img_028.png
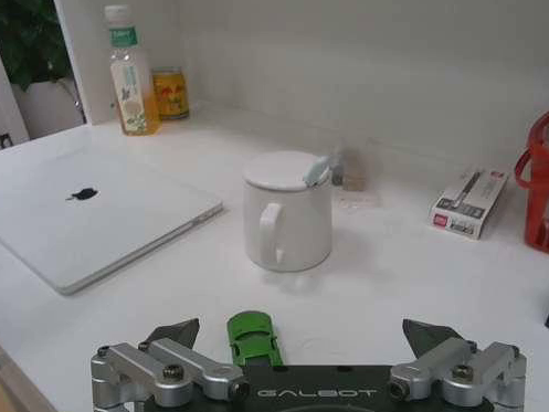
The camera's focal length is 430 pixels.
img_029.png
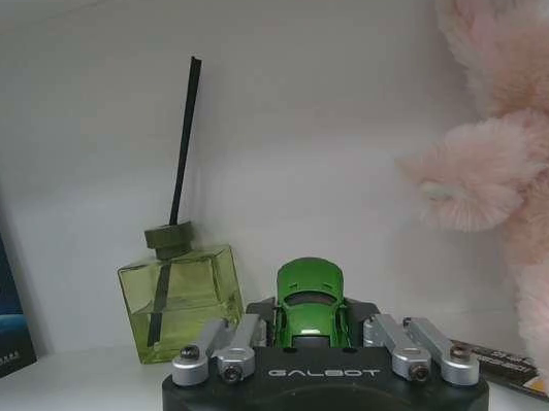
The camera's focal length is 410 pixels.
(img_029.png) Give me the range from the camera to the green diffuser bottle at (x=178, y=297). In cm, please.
31.8
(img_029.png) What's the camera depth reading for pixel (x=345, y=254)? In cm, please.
32.8
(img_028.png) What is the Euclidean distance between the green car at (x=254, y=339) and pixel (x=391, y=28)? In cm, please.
49.7
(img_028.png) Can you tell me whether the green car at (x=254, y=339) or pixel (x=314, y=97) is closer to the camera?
green car at (x=254, y=339)
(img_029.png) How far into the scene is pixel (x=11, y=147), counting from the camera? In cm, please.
39.0
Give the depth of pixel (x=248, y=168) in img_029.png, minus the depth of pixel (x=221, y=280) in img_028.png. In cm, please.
-8.7
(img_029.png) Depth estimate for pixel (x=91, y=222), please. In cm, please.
38.1
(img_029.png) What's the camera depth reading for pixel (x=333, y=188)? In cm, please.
32.4
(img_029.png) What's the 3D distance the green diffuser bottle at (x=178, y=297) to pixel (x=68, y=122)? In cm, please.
19.0
